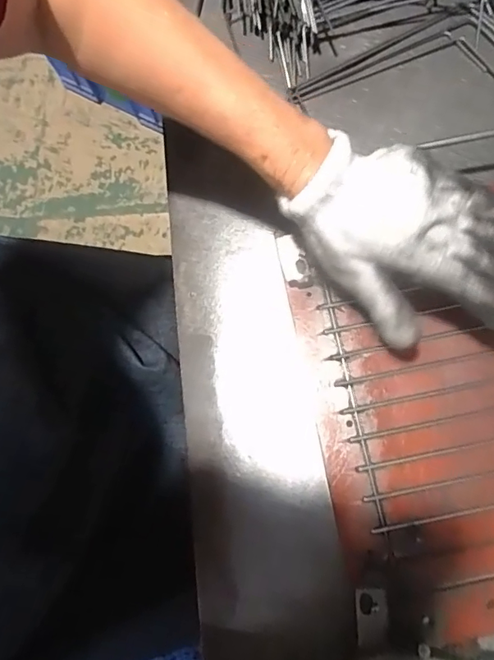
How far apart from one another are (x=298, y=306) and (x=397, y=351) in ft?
0.270

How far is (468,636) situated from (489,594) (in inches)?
1.13

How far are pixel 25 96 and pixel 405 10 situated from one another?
1222mm

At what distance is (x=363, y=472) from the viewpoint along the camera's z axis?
0.352 meters

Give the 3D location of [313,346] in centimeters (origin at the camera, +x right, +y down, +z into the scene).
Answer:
(5.2, 1.0, 38.0)

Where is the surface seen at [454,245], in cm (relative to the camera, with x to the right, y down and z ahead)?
(13.6, -5.7, 31.5)

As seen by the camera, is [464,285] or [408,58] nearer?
[464,285]

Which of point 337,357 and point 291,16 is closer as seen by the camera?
point 337,357

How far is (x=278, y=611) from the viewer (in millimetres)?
347

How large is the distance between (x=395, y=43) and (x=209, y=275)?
283 millimetres

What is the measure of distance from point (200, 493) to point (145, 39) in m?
0.309

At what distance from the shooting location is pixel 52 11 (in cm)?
27.4

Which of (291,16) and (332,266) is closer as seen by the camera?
(332,266)

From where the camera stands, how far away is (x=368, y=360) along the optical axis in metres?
0.370

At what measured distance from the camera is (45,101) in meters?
1.344

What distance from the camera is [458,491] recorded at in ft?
1.116

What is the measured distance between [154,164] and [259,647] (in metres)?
1.138

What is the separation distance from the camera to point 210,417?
393 millimetres

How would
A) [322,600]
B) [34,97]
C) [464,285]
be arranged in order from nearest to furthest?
[464,285] → [322,600] → [34,97]

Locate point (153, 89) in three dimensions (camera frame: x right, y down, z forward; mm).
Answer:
(-55, -148, 299)

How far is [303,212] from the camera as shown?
12.47 inches

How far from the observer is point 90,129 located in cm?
130.5

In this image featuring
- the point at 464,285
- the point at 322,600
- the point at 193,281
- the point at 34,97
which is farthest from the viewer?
the point at 34,97
